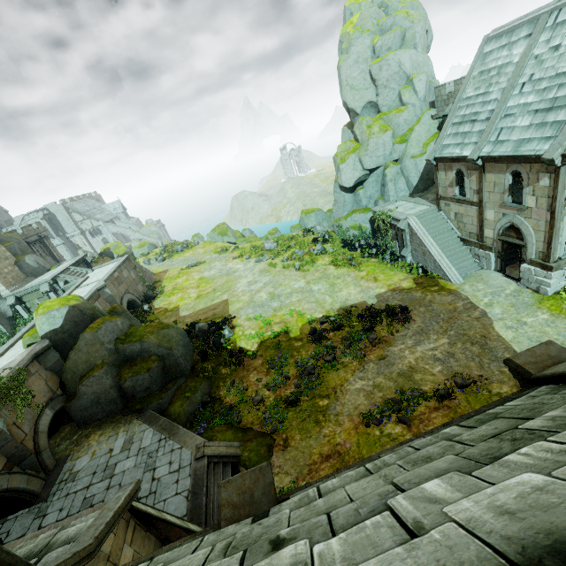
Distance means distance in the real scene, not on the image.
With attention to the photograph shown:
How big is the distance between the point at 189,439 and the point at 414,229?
20091 mm

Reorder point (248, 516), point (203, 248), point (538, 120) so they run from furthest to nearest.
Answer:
point (203, 248) → point (538, 120) → point (248, 516)

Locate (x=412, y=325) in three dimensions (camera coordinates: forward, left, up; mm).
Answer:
(17141, -7847, -2598)

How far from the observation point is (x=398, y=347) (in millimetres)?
16047

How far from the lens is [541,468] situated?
1984mm

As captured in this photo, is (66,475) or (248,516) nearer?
(248,516)

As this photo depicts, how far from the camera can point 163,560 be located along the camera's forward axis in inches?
138

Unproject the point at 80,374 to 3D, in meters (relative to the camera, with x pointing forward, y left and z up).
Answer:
(16.97, 12.17, -5.49)

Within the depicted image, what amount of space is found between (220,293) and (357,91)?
77.4 feet

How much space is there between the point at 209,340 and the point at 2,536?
12.6m

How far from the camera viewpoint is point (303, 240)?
105 feet

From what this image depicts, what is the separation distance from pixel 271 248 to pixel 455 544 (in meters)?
32.5

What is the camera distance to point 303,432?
13.4 meters

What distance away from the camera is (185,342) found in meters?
18.9

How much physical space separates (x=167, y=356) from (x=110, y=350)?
329cm

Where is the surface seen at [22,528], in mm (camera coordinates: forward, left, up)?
(12492, 11497, -10833)

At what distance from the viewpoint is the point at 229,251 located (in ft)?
126

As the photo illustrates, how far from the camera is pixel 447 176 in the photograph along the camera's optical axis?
1989cm

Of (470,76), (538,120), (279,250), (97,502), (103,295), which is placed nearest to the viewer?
(97,502)

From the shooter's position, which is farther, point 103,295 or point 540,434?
point 103,295

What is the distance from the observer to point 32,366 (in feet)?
52.0

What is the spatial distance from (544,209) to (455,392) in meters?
10.5

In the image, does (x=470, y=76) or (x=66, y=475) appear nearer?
(x=66, y=475)
